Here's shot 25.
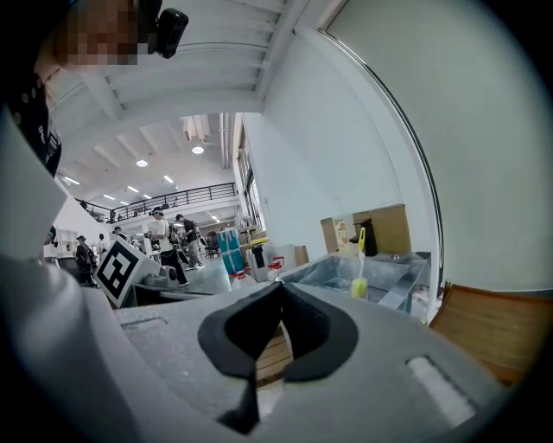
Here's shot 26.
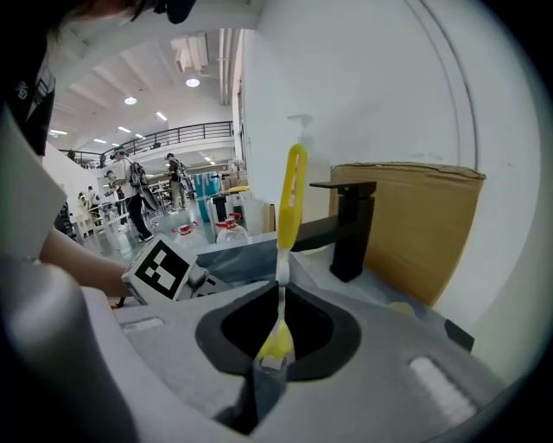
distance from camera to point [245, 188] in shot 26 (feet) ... 7.4
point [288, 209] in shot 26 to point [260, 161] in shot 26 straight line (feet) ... 4.5
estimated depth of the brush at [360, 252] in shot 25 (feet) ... 1.2
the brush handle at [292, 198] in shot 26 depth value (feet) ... 0.3
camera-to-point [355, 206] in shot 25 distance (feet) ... 2.3
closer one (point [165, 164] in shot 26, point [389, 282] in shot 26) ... point [389, 282] in shot 26
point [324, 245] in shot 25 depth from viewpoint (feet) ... 3.4
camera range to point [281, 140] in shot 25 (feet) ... 4.5
